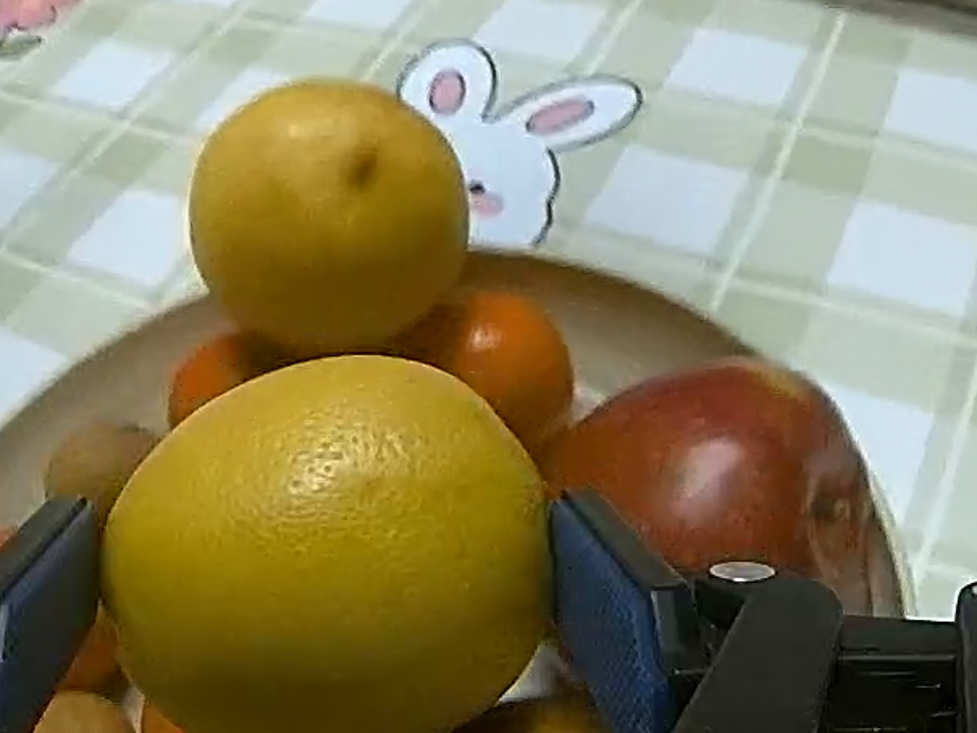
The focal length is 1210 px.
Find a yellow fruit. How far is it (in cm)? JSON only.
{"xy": [330, 552], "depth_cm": 12.2}
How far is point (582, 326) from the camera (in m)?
0.257
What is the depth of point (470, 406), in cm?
13.7
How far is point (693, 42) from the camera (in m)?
0.353
